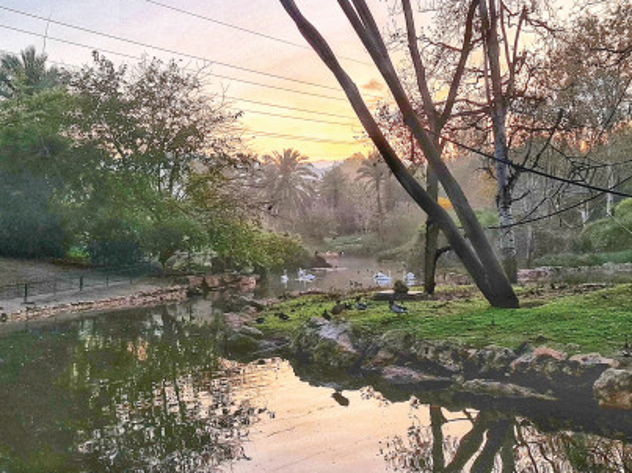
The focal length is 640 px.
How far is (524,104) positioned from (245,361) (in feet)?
38.0

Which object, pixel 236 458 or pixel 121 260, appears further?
pixel 121 260

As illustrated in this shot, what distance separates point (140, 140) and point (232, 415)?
3312 centimetres

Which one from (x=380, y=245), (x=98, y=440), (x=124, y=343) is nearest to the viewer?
(x=98, y=440)

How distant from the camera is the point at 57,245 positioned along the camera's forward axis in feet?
127

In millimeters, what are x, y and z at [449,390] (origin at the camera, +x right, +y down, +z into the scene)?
(2160, 2493, 10054)

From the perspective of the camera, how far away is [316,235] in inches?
2933

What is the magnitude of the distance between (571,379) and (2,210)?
114 feet

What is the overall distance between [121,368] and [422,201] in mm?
7225

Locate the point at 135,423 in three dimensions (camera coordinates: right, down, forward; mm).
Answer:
(-2518, 2642, 9086)

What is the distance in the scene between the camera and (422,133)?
42.2 ft

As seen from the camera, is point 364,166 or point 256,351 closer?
point 256,351

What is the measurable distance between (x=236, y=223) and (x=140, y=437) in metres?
30.9

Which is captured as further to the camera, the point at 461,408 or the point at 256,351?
the point at 256,351

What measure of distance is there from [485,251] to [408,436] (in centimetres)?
601

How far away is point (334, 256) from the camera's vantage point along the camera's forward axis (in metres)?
68.1

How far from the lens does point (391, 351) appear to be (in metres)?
11.9

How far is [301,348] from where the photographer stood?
13.6m

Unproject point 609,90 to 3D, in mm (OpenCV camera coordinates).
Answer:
(14011, -6997, 29577)

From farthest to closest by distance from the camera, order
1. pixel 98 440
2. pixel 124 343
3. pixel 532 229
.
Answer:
pixel 532 229
pixel 124 343
pixel 98 440

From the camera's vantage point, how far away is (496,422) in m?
8.22

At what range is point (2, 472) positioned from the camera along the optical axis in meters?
7.29

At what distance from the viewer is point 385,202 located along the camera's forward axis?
74.7 meters
